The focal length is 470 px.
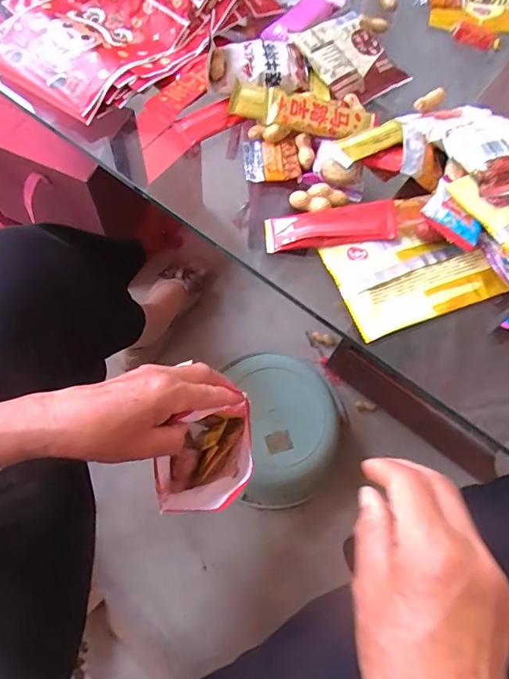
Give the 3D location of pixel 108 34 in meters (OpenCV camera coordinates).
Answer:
(-0.154, -0.322, 0.461)

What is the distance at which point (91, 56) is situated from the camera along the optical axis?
0.431 meters

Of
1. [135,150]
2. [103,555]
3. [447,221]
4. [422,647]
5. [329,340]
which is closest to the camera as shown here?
[422,647]

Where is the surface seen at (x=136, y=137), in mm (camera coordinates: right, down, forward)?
(-128, -219, 482)

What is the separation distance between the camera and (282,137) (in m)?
0.416

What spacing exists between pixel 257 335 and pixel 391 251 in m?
0.505

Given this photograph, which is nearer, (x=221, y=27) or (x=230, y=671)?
(x=230, y=671)

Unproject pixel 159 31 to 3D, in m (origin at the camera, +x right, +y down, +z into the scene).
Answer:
(-0.099, -0.321, 0.457)

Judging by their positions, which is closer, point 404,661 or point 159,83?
point 404,661

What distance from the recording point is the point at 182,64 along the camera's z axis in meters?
0.451

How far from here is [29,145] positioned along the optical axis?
0.606 m

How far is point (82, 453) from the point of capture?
0.323 meters

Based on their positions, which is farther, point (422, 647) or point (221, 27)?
point (221, 27)

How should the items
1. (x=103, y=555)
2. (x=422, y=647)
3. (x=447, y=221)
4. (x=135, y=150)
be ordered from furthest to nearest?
(x=103, y=555)
(x=135, y=150)
(x=447, y=221)
(x=422, y=647)

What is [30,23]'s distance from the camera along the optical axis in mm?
456

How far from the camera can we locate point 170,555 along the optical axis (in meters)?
0.730

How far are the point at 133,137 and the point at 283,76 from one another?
16.9cm

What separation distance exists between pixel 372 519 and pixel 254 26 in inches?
19.30

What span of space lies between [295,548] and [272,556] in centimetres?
3.7

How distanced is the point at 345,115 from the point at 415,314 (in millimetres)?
193

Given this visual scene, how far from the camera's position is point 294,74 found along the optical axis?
1.417 feet

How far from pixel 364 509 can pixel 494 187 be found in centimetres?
26.1

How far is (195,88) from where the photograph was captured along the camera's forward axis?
436mm
